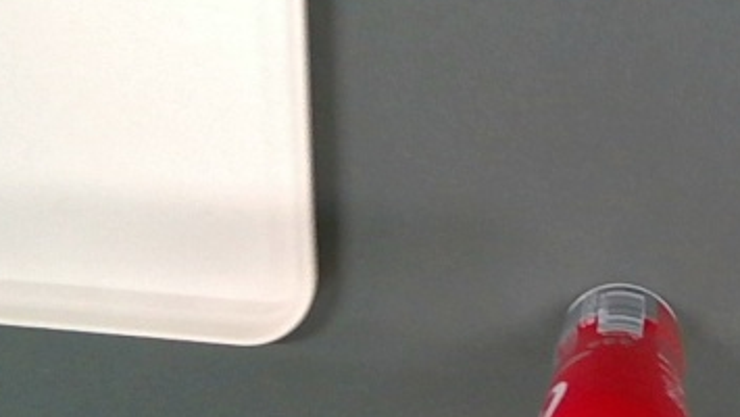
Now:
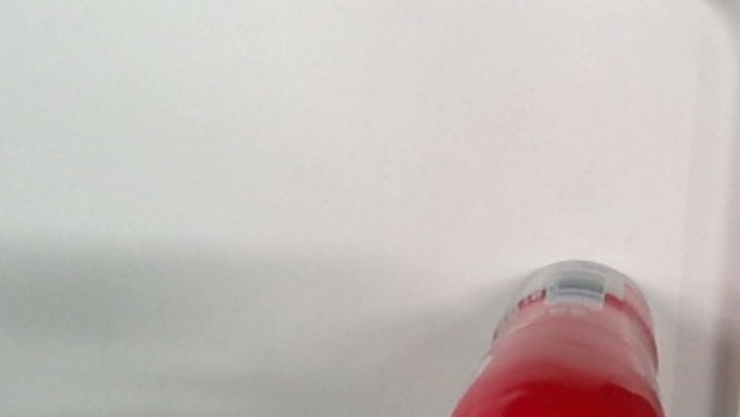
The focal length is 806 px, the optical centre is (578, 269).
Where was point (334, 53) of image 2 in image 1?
out of view
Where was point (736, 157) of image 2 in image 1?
out of view
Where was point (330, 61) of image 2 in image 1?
out of view
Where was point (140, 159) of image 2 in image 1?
out of view
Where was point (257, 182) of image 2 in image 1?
out of view
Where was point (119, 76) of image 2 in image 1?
out of view
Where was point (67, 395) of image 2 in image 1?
out of view
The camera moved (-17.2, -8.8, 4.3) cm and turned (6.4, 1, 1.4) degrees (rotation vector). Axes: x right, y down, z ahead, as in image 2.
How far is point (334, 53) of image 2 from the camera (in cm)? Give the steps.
Same point in image 1: out of view, so can't triangulate
Estimated depth ≈ 26.8 cm
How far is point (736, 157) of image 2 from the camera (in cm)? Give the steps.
Same point in image 1: out of view, so can't triangulate
Estimated depth ≈ 27.0 cm
